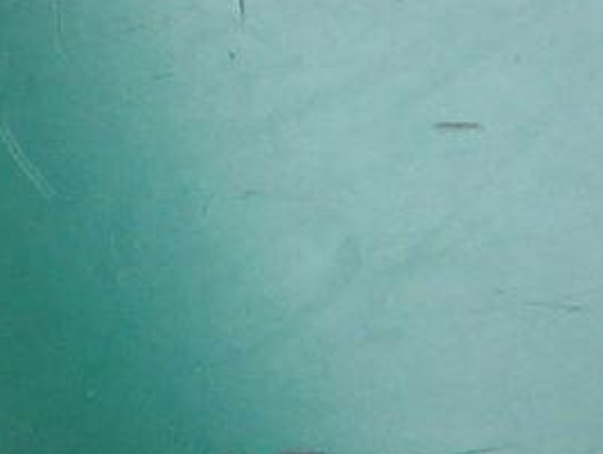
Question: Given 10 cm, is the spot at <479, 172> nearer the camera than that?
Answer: No.

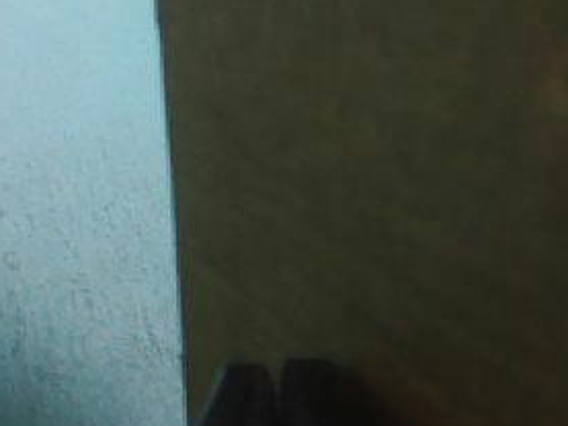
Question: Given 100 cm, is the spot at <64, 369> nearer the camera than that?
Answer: Yes.

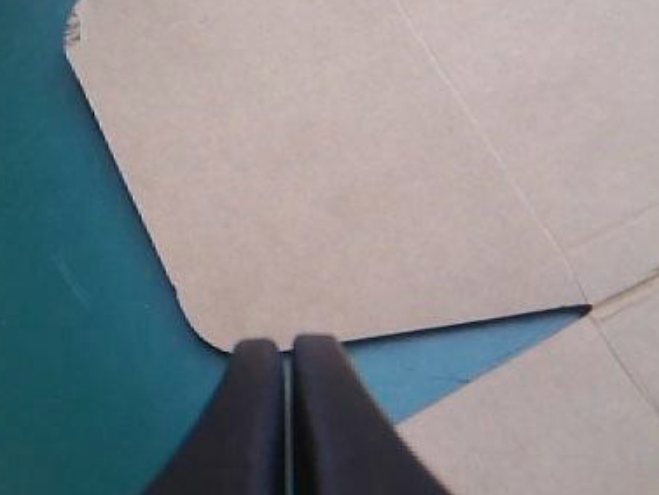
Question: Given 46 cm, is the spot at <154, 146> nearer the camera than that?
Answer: Yes.

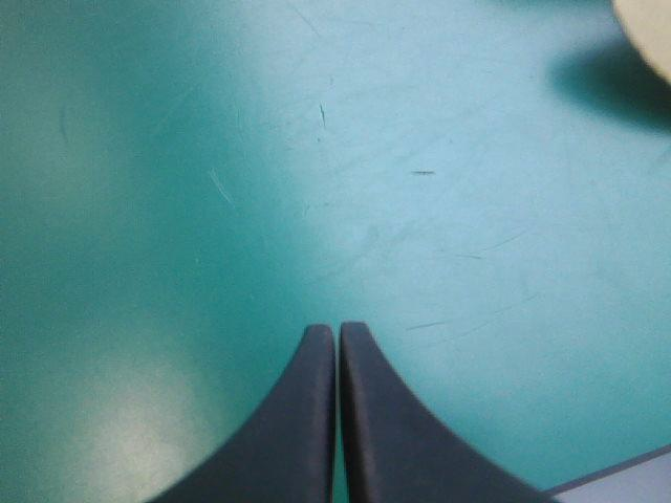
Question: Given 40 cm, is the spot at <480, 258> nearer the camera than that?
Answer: Yes.

